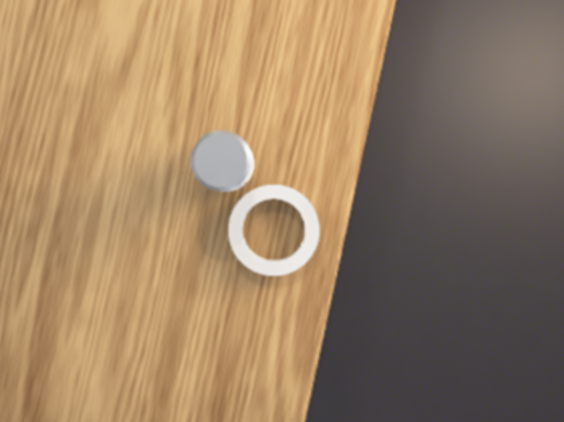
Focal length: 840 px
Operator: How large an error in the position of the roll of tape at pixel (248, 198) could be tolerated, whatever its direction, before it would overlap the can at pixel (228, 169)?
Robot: ~0.4 inches
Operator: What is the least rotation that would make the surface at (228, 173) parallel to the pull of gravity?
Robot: ~90°
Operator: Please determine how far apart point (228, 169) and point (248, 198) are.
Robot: ~4.1 inches
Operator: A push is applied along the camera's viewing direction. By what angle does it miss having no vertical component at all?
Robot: ~89°
